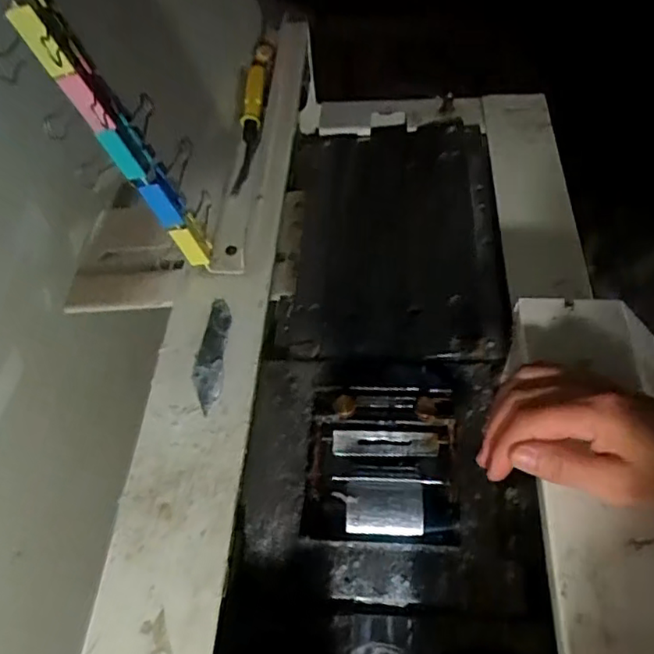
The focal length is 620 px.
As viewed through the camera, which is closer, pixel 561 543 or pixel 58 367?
pixel 561 543

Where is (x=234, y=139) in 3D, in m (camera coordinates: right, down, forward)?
(-0.088, -0.178, 0.588)

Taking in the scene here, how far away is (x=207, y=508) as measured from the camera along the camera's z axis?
0.40m

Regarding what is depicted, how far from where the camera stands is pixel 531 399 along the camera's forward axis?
36.5cm

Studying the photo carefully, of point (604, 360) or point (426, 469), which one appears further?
point (426, 469)

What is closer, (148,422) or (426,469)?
(148,422)

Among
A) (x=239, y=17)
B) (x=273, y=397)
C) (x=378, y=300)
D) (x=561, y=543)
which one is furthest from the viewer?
(x=239, y=17)

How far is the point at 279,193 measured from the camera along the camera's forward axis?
0.60 meters

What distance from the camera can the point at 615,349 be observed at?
0.43 metres

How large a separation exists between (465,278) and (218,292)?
0.832ft

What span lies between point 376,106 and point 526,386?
515 mm

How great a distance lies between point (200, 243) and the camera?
49.3 centimetres

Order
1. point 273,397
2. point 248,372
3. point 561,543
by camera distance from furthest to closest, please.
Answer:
point 273,397 → point 248,372 → point 561,543

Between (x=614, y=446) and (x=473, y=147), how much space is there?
479 millimetres

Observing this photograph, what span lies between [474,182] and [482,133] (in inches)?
4.63

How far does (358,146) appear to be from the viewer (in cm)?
76.3

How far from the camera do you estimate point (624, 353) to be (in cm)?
43.1

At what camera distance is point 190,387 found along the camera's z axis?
45.4 cm

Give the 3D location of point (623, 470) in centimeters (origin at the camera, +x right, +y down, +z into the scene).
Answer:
(16.2, 7.8, 34.0)

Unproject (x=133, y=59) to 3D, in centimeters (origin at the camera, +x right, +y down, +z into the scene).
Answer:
(-16.0, -22.1, 51.4)

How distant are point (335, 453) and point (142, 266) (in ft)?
1.11

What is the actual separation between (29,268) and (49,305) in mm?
50

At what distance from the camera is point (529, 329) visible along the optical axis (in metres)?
0.45
